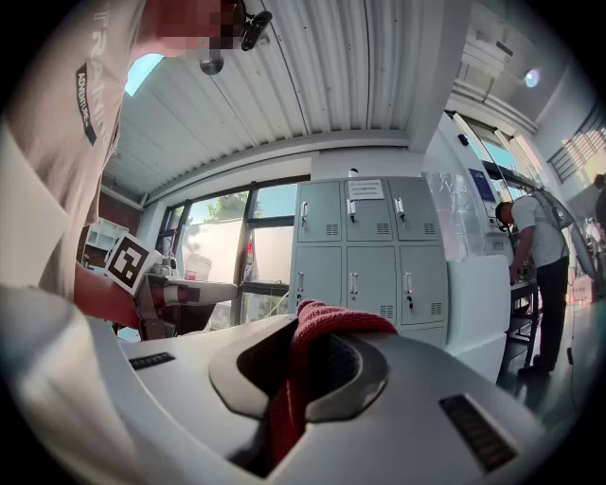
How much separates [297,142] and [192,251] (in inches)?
96.28

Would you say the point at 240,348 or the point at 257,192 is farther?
the point at 257,192

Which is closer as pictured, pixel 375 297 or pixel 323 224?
pixel 375 297

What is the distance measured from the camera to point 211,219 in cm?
226.4

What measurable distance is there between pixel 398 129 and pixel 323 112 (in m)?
0.981

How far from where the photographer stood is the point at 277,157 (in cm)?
177.2

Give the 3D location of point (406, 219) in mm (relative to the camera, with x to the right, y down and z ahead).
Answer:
(607, -141, 734)

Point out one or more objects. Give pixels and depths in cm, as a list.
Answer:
- red cloth (331, 320): 8.1 cm

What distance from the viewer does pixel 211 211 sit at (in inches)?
91.39

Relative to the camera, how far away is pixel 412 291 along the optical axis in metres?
0.628

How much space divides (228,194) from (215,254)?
1.071m

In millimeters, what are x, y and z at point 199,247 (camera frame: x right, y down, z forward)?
(-1807, 80, 2153)

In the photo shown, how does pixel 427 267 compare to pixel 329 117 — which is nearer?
pixel 427 267

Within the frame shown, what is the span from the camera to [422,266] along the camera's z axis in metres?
0.645

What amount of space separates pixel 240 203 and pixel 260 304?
158.3 cm

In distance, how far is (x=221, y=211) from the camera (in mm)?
2248

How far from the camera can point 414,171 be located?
129.8cm

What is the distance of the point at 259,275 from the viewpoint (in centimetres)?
176.3
